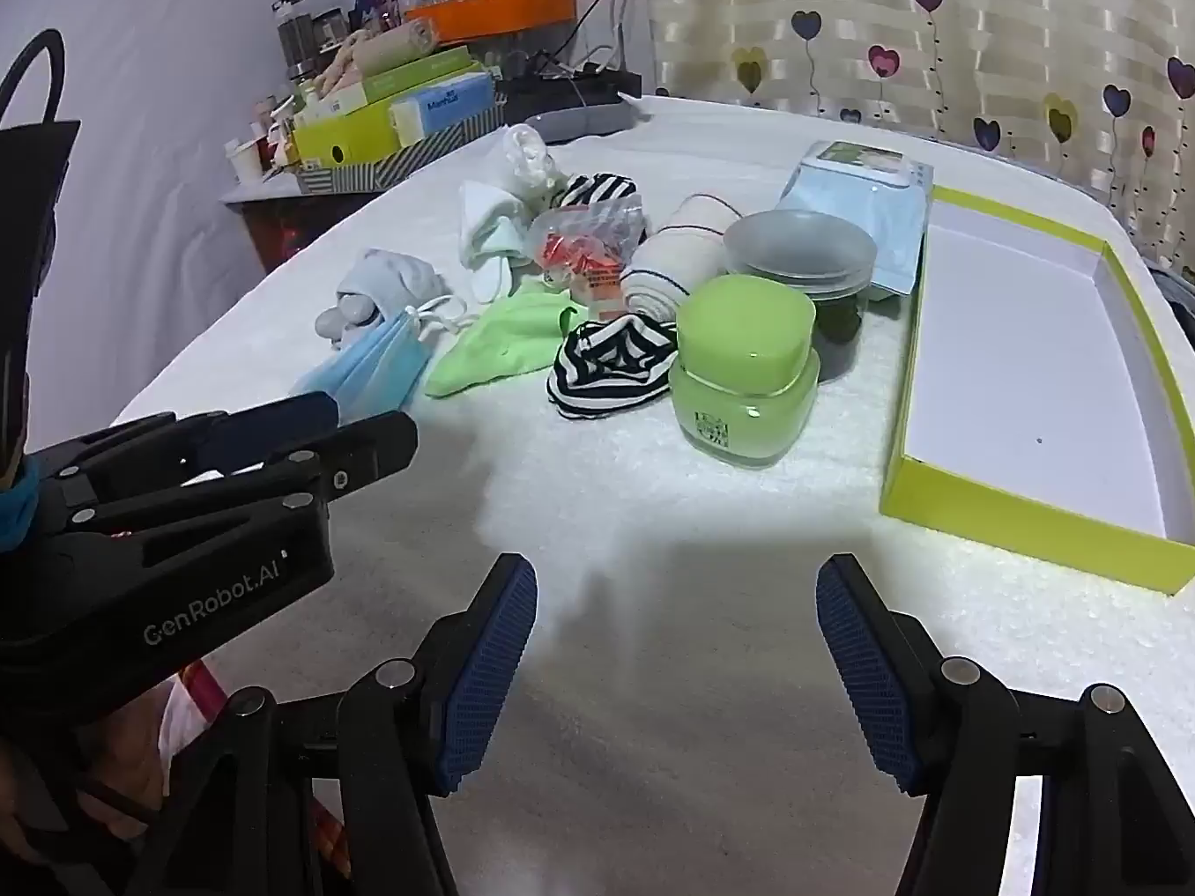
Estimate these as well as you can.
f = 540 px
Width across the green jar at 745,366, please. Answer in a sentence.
Width-wise, the green jar at 745,366 comes in at 5.3cm.
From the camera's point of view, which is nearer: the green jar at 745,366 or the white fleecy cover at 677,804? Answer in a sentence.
In this photo, of the green jar at 745,366 and the white fleecy cover at 677,804, the one closer to the camera is the white fleecy cover.
